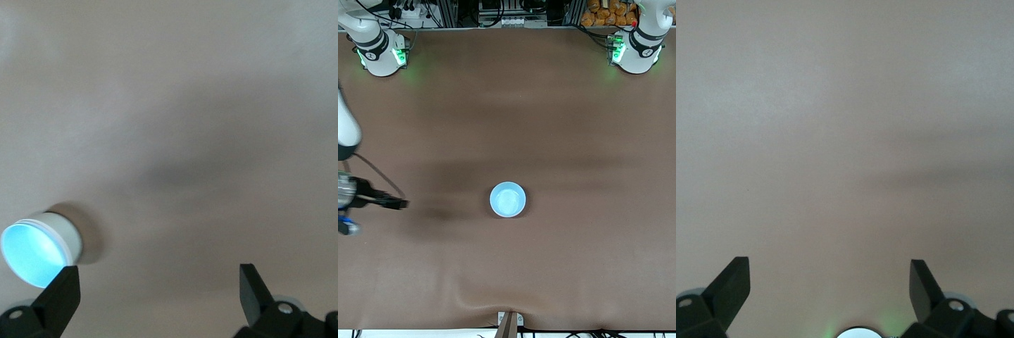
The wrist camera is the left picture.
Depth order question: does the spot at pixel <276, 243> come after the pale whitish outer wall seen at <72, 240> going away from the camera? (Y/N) N.
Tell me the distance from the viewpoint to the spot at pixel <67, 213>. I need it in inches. 18.1 inches.
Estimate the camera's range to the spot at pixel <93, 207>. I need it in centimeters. 44.0 centimeters.
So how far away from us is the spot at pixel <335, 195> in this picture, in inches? 12.2 inches.
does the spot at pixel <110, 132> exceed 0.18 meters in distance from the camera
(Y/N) Y.
